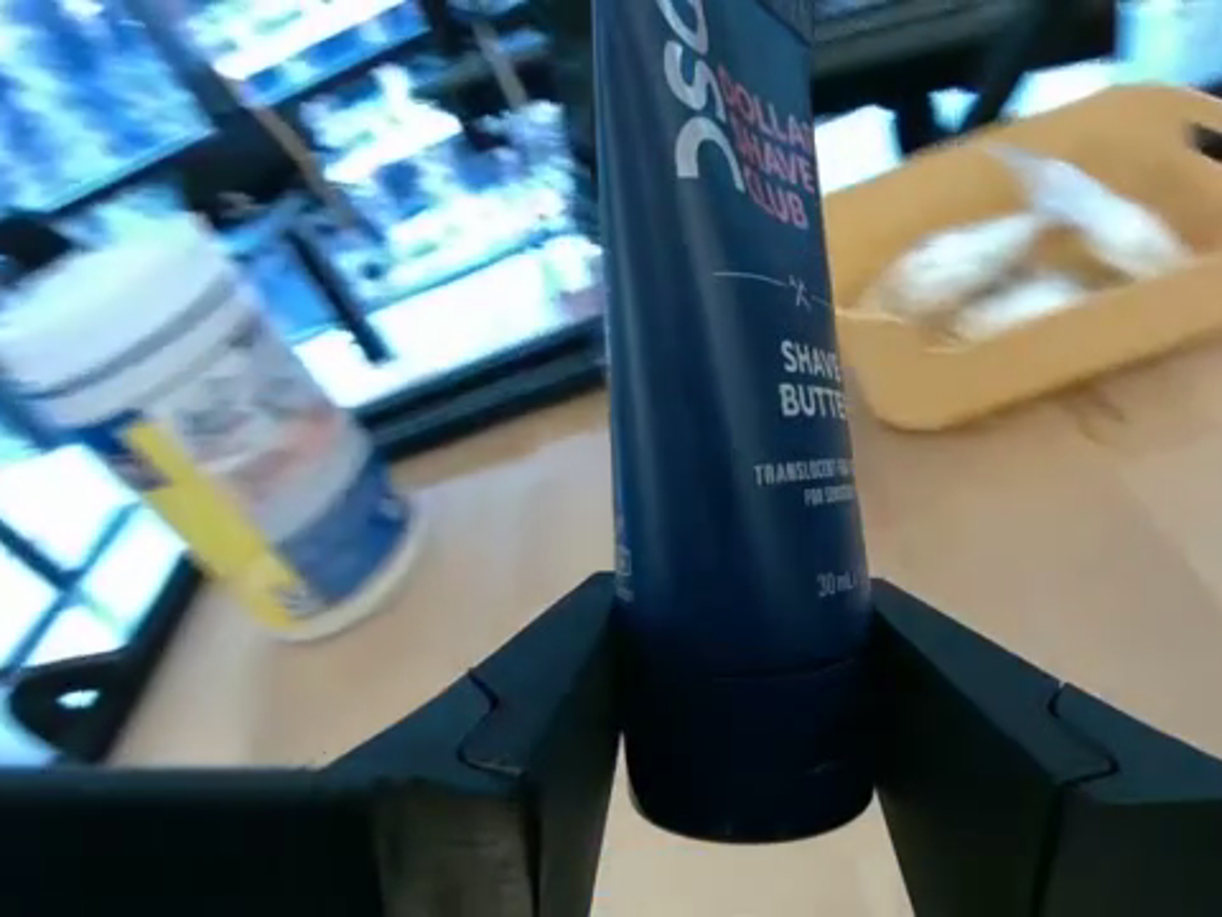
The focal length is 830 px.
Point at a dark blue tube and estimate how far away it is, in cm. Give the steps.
Pixel: (714, 383)
Opposite edges: (612, 424), (844, 416)
Apparent size = √((844 - 612)² + (424 - 416)²) = 232 px
Physical size ≈ 2.6 cm
Depth = focal length × physical size / apparent size = 830 × 2.6 / 232 = 9.3 cm
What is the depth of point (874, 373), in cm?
38.0
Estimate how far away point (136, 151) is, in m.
2.989
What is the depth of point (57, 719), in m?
0.467
